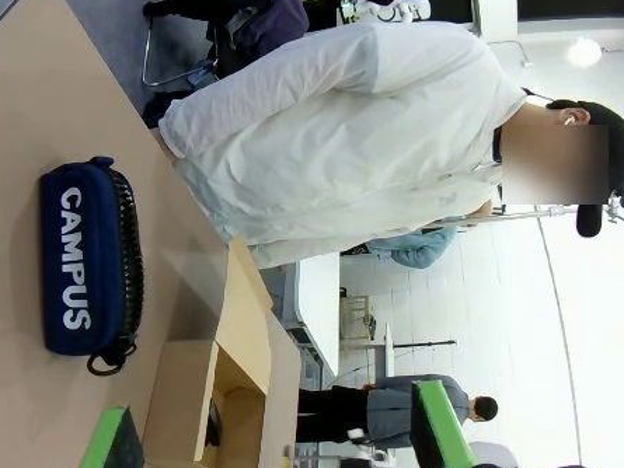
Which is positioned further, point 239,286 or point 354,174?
point 354,174

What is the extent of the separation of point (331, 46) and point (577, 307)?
14.078 ft

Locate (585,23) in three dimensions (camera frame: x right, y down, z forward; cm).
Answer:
(304.2, -233.1, 473.5)

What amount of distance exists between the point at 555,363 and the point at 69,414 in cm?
444.6

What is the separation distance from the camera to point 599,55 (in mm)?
4757

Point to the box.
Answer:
[211, 408]

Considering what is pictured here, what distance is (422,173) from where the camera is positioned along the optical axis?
0.928 metres

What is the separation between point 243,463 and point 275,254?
18.62 inches

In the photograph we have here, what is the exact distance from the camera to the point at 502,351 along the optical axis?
14.033ft

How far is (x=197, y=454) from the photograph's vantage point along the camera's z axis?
1.992 feet

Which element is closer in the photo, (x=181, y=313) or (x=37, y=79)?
(x=37, y=79)

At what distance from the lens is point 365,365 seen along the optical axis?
4153mm

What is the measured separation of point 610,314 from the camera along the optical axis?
410.9cm

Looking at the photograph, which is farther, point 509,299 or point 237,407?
point 509,299

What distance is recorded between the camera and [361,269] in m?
4.962

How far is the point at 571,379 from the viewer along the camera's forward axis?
13.077 feet

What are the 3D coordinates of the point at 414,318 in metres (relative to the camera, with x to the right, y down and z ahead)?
(0.956, 0.776, 4.619)

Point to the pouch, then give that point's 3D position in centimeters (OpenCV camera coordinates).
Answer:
[93, 264], at (-21.7, 2.9, 47.4)

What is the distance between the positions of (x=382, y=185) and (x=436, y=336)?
3.823 metres
